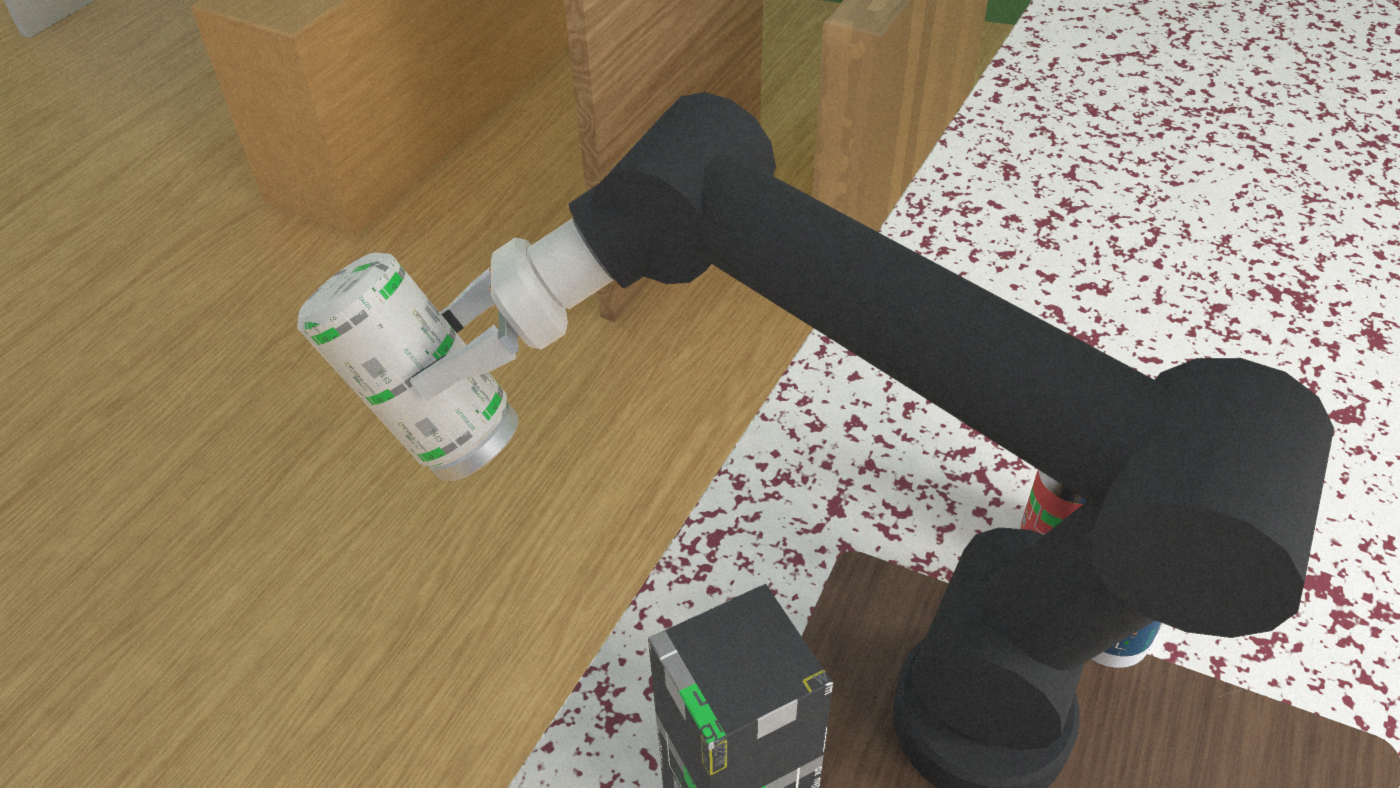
Distance from the point at (431, 450) to the jar located at (394, 347)? Tell me briefly.
Answer:
I'd say 79 mm.
Distance from the point at (1143, 570) to the point at (333, 142)? Tell me briefly.
Answer:
I'd say 1808 mm.
Distance from the point at (799, 756) to the point at (1084, 734)? Tell me briefly.
Answer:
I'd say 246 mm.
Distance from the point at (427, 417) to the point at (319, 21)? Tell me briefly.
Answer:
I'd say 1379 mm.
